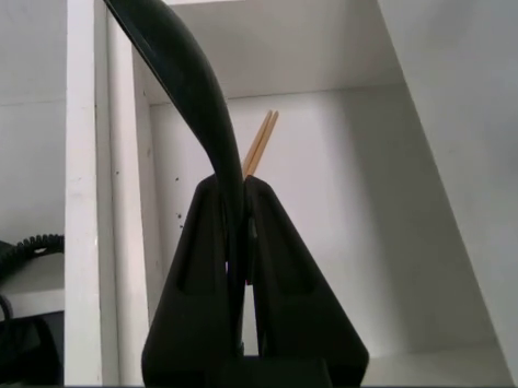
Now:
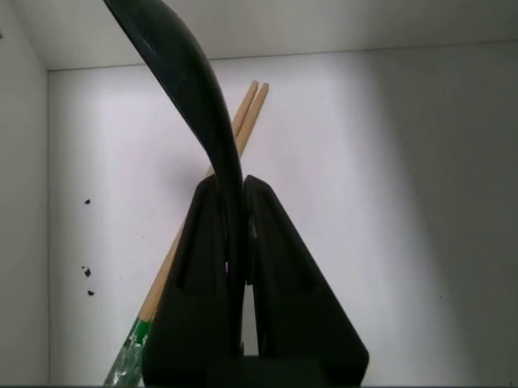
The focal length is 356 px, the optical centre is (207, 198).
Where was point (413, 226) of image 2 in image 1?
[365, 196]
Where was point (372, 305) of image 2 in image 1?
[339, 238]
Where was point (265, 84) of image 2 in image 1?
[276, 112]
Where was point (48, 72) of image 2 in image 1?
[152, 110]
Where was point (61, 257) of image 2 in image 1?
[167, 213]
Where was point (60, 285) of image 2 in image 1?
[167, 228]
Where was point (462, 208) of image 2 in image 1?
[396, 185]
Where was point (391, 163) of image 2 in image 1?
[354, 159]
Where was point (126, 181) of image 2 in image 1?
[200, 172]
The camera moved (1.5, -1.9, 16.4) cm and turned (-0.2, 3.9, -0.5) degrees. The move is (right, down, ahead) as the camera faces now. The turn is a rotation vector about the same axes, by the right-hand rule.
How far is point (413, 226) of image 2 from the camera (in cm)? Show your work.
Match in image 1: (365, 196)
Lens distortion: small
Without the rotation = (365, 196) rotated by (0.2, -3.9, 0.5) degrees = (337, 196)
Disparity in x = 337 - 413 = -76 px
Pixels from centre = 337 - 207 = 130 px
Depth = (focal length * move right - pixels from centre * move ahead) / disparity = (356 * 1.5 - 130 * 16.4) / (-76) = (534 - 2132) / (-76) = -1598 / (-76) = 21.0 cm
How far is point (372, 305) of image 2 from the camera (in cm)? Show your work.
Match in image 1: (339, 238)
Lens distortion: small
Without the rotation = (339, 238) rotated by (0.2, -3.9, 0.5) degrees = (312, 237)
Disparity in y = 237 - 305 = -68 px
Pixels from centre = 237 - 198 = 39 px
Depth = (focal length * move down - pixels from centre * move ahead) / disparity = (356 * (-1.9) - 39 * 16.4) / (-68) = (-676.4 - 639.6) / (-68) = -1316 / (-68) = 19.4 cm
